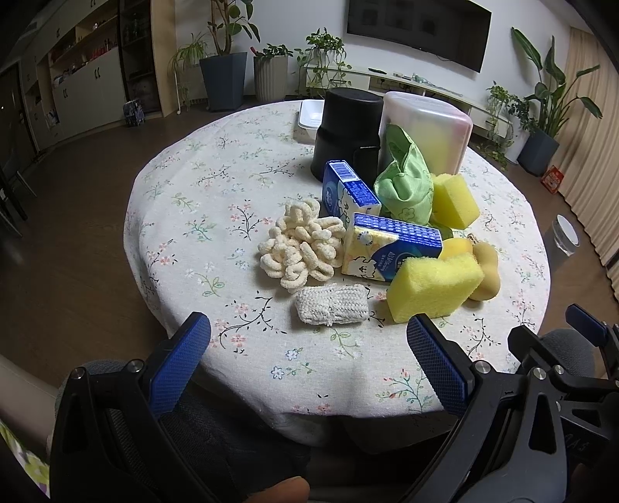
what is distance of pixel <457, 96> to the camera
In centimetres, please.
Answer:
around 152.9 cm
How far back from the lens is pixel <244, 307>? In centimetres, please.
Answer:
around 17.9 cm
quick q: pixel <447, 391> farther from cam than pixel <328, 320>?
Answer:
no
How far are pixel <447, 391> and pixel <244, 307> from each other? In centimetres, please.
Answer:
around 15.3 cm
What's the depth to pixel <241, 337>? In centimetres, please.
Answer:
around 16.3 cm
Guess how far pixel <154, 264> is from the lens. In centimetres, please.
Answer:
around 19.8 cm
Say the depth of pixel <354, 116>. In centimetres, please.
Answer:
around 22.8 cm
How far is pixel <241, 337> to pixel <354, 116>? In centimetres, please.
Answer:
around 23.9 cm
